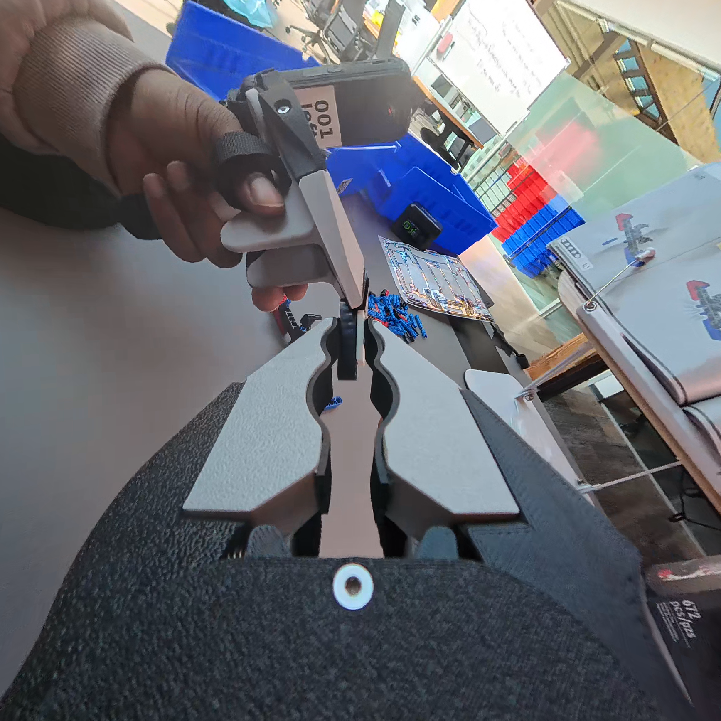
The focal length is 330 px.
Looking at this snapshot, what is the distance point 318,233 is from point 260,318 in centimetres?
15.9

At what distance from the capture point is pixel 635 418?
3.53 m

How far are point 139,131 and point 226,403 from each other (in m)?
0.19

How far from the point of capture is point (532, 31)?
7.540 ft

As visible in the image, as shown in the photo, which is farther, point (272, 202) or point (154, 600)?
point (272, 202)

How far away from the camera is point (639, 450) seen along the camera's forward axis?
10.691 feet

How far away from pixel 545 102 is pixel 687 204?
5.58 metres

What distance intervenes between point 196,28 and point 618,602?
1.801 feet

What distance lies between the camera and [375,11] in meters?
4.10

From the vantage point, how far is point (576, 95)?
414.8cm

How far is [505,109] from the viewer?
264.6cm

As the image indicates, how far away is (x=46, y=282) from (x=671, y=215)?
58.6 centimetres

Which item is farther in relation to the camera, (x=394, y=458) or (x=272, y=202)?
(x=272, y=202)

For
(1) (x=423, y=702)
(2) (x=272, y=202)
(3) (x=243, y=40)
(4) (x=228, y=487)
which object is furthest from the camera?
(3) (x=243, y=40)

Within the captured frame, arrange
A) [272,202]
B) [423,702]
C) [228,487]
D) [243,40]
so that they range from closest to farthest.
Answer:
1. [423,702]
2. [228,487]
3. [272,202]
4. [243,40]

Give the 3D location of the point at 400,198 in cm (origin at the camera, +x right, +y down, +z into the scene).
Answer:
(7.1, -29.3, 59.8)

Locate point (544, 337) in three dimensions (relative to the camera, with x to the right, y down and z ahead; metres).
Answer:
(1.888, -0.246, 3.477)

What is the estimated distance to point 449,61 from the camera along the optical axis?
7.832 ft

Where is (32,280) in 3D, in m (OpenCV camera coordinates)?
(-0.199, -0.049, 0.198)

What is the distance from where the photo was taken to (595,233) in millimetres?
413

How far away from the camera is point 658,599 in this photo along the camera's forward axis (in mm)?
411

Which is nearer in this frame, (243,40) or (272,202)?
(272,202)

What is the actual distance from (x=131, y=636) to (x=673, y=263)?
501mm
